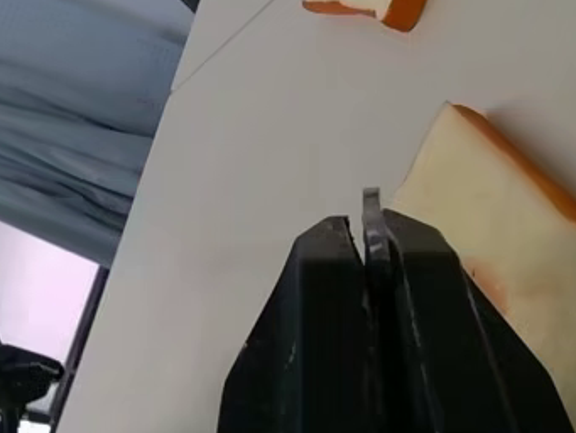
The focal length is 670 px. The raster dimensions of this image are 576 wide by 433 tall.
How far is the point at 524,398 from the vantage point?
6.6cm

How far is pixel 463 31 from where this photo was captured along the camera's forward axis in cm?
19.3

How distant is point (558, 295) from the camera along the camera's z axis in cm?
11.6

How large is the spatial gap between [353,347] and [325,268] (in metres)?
0.012

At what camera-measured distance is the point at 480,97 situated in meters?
0.175

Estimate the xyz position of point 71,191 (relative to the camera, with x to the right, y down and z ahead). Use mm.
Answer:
(-471, -54, 1456)

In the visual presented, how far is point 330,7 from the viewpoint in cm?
28.2

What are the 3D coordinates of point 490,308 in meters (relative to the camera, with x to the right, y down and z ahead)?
(0.022, 0.010, 0.075)

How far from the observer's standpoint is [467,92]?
0.182 meters

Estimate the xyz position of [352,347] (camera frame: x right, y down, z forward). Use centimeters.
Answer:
(0.6, 1.3, 6.8)

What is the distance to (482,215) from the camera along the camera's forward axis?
141mm

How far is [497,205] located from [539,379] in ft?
0.243

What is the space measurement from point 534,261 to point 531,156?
3.5cm

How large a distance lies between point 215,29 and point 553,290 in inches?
19.55

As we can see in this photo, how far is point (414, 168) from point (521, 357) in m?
0.105

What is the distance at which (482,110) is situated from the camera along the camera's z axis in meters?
0.172

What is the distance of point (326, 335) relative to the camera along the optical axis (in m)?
0.069
